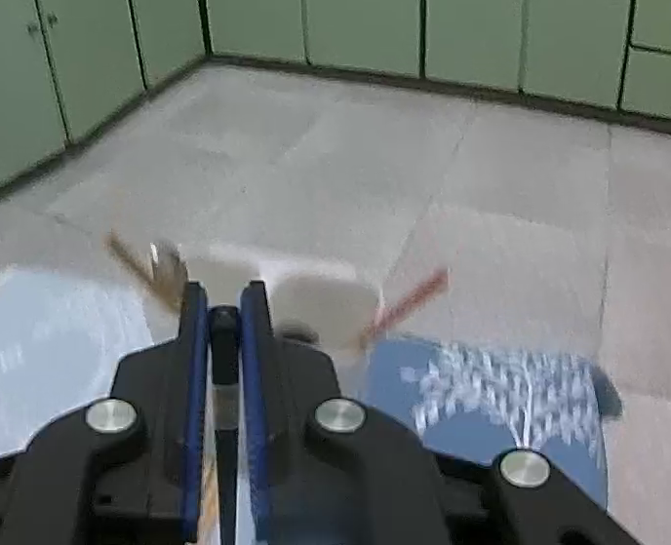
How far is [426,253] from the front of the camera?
1417 millimetres

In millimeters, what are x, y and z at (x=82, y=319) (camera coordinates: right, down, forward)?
(-232, 50, 524)

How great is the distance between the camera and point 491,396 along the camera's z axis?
18.15 inches

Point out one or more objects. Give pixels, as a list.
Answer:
- black chopstick (222, 483)

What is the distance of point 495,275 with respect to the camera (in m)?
1.350

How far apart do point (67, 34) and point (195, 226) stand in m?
0.768

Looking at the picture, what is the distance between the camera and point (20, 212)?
1.544 meters

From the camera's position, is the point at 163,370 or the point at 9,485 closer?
the point at 9,485

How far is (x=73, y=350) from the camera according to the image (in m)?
0.494

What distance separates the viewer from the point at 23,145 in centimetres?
159.0

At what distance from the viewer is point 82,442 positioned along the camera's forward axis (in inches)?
2.94

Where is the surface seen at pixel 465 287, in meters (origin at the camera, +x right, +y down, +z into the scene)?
(0.291, 0.039, 1.320)

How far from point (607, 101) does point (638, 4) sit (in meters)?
0.360

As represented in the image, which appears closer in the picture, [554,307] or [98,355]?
[98,355]

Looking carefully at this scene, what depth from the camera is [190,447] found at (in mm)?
80

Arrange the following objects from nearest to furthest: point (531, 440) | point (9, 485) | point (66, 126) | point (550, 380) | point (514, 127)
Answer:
point (9, 485), point (531, 440), point (550, 380), point (66, 126), point (514, 127)

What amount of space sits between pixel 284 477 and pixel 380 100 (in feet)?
6.834

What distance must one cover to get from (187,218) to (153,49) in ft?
2.942
